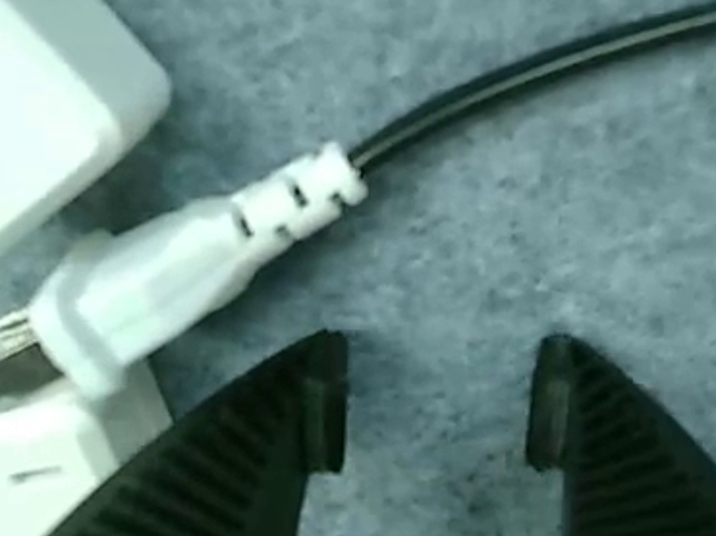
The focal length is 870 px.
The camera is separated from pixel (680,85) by 0.101 meters.
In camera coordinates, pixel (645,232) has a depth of 0.110 meters.
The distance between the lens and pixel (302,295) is 0.118 meters.
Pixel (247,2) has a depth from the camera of 0.099 meters.
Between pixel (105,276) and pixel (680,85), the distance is 0.070 meters.
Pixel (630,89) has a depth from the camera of 0.101 meters.
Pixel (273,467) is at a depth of 0.099 meters.
